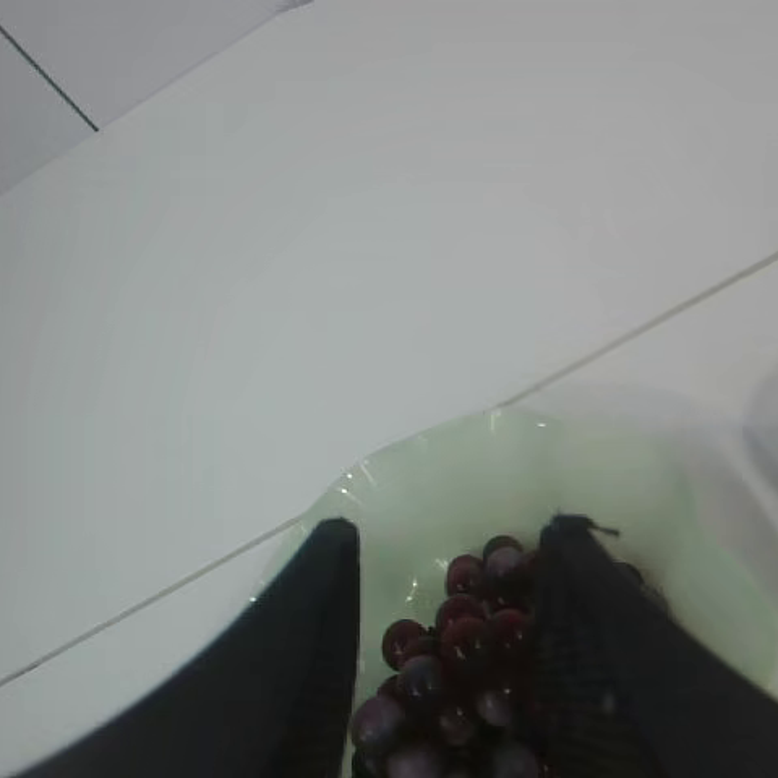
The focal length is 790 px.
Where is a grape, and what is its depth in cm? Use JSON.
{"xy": [404, 631], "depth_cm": 29.6}
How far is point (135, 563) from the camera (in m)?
0.472
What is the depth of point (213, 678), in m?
0.077
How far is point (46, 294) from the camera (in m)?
0.709
